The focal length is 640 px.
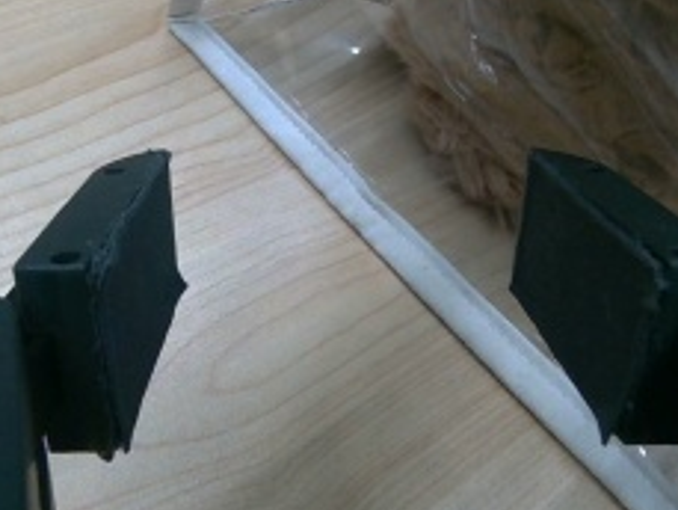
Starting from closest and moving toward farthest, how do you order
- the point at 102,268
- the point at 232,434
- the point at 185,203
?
the point at 102,268 → the point at 232,434 → the point at 185,203

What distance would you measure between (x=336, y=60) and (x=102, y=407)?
0.525 feet

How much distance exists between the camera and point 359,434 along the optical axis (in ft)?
0.470

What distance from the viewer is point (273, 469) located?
0.448 feet

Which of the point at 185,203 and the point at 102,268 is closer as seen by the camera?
the point at 102,268

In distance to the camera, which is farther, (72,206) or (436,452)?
(436,452)

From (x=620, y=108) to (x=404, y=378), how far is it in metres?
0.086

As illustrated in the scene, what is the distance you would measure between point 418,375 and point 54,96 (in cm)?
13.4

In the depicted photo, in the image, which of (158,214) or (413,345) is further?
(413,345)

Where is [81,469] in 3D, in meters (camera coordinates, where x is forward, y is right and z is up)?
(0.131, -0.053, -0.044)

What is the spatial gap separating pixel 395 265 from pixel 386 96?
66 millimetres

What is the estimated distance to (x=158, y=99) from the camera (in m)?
0.193

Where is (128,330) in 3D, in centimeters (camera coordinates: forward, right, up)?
(8.5, -2.8, -1.0)

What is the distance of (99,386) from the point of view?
79 mm

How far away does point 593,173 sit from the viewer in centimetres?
9.9

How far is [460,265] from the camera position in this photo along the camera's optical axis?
0.172 metres

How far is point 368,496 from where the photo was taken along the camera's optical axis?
13.6cm

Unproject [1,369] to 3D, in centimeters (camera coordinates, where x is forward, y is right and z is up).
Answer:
(6.4, -3.4, -1.2)

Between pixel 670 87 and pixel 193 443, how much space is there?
0.137 m

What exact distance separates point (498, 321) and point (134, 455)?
88mm

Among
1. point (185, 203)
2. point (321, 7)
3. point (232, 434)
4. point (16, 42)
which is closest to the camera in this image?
point (232, 434)

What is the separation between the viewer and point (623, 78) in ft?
0.516

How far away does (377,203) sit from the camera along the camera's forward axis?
0.568 feet
